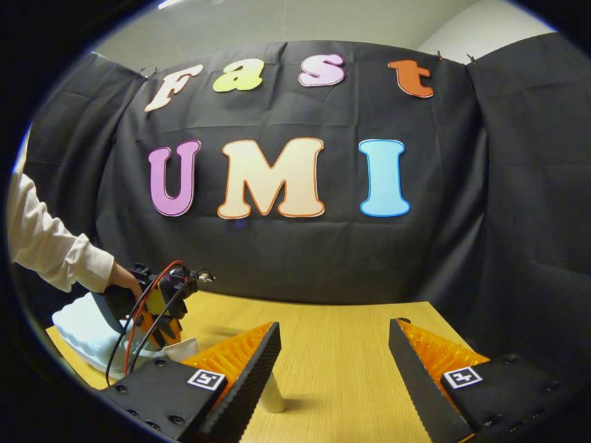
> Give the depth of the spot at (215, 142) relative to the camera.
757 mm
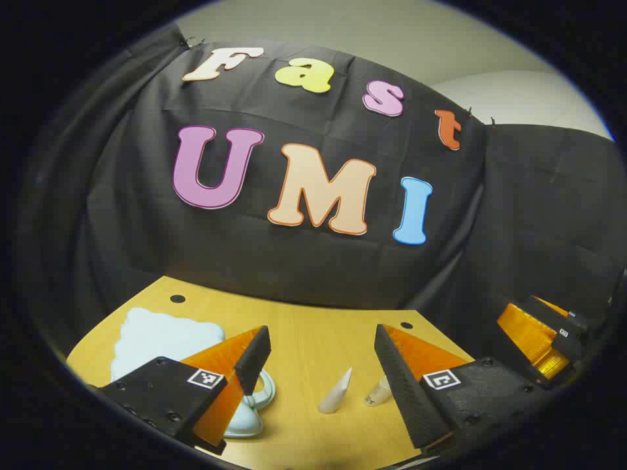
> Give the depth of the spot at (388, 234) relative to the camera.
733 mm
